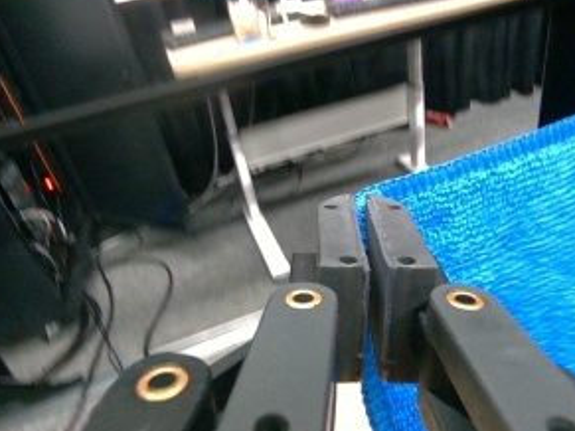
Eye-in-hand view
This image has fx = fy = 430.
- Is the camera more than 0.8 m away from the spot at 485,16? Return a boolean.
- True
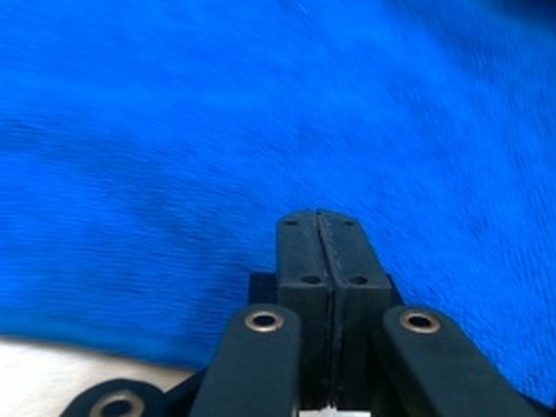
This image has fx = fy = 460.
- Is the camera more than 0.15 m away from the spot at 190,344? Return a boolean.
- False
